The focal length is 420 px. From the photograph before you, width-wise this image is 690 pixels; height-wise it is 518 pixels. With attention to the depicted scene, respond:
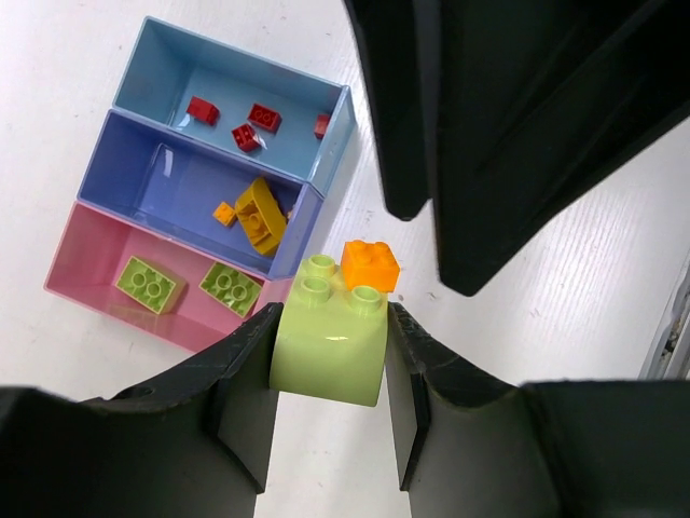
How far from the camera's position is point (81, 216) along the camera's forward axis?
32.5 centimetres

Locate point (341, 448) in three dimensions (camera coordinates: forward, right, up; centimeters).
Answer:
(37.0, -0.6, -16.1)

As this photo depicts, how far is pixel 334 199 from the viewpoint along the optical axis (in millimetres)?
370

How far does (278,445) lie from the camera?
0.38 meters

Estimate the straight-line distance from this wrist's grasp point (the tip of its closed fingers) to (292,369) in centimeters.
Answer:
3.5

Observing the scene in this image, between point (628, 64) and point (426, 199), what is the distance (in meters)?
0.09

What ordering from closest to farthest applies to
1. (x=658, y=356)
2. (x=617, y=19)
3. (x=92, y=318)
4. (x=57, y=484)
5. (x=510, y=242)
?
(x=57, y=484), (x=617, y=19), (x=510, y=242), (x=658, y=356), (x=92, y=318)

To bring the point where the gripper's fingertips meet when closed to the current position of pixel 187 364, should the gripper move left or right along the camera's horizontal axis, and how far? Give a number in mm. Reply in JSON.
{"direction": "left", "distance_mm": 29}

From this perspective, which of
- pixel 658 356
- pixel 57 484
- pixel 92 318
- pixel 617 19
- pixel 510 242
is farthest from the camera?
pixel 92 318

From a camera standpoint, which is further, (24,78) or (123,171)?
(24,78)

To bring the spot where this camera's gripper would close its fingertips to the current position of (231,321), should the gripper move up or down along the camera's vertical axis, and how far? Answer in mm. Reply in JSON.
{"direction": "down", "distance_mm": 34}

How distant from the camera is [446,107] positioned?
3.17 inches

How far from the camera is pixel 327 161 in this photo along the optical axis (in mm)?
322

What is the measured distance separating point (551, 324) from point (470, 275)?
28.4 cm

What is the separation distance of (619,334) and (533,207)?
0.32m

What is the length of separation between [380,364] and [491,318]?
0.27m

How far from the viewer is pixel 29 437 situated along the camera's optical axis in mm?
35

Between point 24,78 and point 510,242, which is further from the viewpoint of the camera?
point 24,78

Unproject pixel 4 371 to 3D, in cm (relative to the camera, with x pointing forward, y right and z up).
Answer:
(40.1, -33.0, -10.2)

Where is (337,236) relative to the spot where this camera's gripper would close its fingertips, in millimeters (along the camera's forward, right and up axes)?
(220, -3, 41)

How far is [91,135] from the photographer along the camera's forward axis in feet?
1.29

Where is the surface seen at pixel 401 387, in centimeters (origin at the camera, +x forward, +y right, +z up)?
(9.2, 1.2, -2.7)

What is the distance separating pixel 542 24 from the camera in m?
0.07

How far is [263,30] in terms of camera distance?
0.38 m

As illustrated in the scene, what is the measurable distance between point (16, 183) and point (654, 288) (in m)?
0.58

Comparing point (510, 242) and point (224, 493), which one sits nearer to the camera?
point (224, 493)
